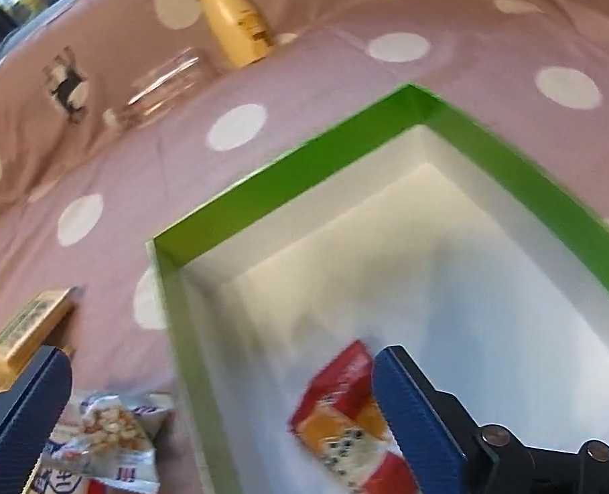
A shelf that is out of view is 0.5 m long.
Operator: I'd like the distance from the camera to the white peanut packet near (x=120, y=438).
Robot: Approximately 20.1 centimeters
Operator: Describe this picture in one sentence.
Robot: A gripper with dark blue pads reaches over an open white and green box holding a red and orange packet, with other small items lying around it on pink polka-dot fabric.
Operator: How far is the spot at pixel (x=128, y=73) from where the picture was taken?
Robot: Approximately 50.0 centimeters
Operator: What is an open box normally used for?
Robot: Holding or storing things
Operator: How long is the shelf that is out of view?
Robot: The shelf is 0.5 m long.
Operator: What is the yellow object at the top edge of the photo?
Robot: It looks like a yellow bottle, only partly in view.
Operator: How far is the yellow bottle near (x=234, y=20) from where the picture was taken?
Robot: Approximately 46.3 centimeters
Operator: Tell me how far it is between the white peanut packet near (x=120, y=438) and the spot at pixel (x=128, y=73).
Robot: Approximately 48.3 centimeters
